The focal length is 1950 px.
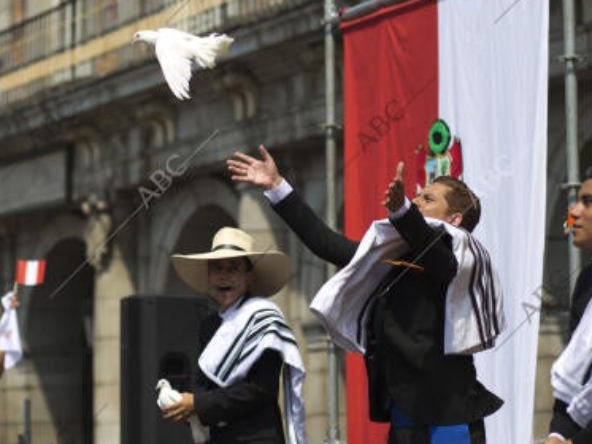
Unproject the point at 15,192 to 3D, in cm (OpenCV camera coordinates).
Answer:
(-309, -32, 2145)

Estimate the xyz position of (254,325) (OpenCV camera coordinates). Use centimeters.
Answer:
(-15, 39, 731)

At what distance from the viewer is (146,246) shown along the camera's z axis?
775 inches

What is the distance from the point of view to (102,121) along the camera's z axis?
19432 mm

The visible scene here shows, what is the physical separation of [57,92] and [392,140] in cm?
1146

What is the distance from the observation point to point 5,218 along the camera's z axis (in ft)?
71.9

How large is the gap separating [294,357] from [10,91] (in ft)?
48.2

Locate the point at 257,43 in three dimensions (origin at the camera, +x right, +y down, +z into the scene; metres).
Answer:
(-0.32, -1.51, 16.45)

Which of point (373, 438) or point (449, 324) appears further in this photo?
point (373, 438)

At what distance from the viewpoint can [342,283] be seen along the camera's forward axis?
22.1ft

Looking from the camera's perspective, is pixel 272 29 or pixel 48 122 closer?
pixel 272 29

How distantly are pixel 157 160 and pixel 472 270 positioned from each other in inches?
476

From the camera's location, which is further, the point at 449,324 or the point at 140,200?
the point at 140,200

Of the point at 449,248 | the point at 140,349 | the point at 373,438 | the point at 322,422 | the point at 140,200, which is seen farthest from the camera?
the point at 140,200

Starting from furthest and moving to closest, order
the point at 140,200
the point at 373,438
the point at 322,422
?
the point at 140,200
the point at 322,422
the point at 373,438

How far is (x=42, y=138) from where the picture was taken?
2068 cm

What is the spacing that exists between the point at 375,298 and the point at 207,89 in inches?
440

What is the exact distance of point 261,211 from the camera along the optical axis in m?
17.0

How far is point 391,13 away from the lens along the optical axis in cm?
919

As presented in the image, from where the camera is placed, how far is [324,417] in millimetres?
16193

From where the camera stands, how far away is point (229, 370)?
729 centimetres

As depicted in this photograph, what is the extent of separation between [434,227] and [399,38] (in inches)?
112

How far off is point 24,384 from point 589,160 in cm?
1002
